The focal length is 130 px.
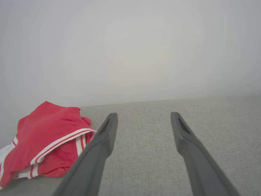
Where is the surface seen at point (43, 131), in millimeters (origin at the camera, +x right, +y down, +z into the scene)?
(-152, 59, 252)

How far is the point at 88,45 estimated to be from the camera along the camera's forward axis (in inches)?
19.35

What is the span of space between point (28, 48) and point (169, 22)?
0.51 m

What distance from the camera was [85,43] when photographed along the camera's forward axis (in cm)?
49.0

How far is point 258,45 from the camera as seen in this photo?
48.5cm

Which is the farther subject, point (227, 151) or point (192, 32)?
point (192, 32)

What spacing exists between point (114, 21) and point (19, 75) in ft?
1.42

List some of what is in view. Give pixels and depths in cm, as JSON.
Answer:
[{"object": "garment", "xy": [45, 138], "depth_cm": 24.0}]

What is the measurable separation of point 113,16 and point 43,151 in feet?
1.37

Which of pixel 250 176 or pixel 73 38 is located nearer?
pixel 250 176

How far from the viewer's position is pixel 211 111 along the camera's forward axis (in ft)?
1.09

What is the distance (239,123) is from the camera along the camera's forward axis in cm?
28.0

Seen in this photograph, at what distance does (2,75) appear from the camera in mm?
565

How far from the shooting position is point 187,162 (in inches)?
2.80

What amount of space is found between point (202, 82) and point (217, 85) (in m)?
0.08

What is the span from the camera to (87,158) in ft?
0.23

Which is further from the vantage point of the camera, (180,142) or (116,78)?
(116,78)

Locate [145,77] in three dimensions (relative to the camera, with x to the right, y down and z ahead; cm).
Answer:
(6.3, -8.5, 55.1)
